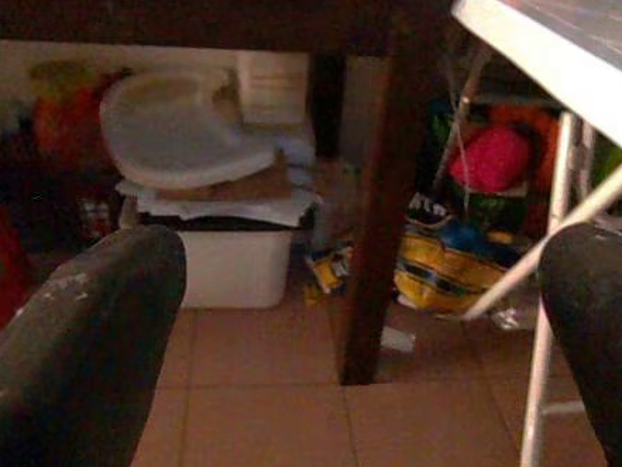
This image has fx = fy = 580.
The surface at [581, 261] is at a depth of 89 millimeters.
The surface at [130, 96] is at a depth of 1137 millimeters.
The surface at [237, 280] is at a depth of 1049 millimeters.
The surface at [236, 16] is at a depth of 618 millimeters.
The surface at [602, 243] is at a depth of 90 millimeters.
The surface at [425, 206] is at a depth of 1057 millimeters.
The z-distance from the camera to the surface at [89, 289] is 72 millimeters.
